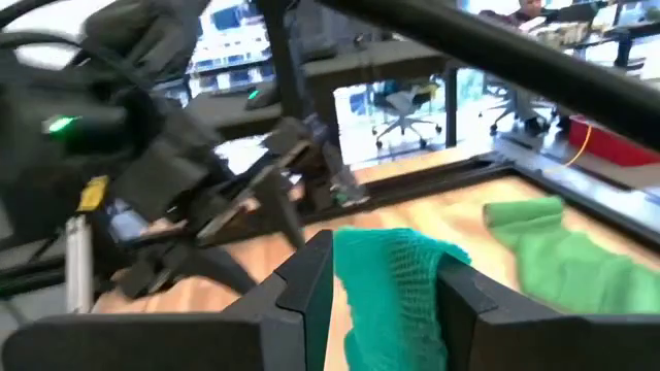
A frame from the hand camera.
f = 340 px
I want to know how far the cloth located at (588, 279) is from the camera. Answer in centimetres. 37.3
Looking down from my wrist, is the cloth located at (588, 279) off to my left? no
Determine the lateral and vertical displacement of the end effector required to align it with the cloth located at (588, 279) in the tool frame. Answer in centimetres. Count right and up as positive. (27.3, -17.4)
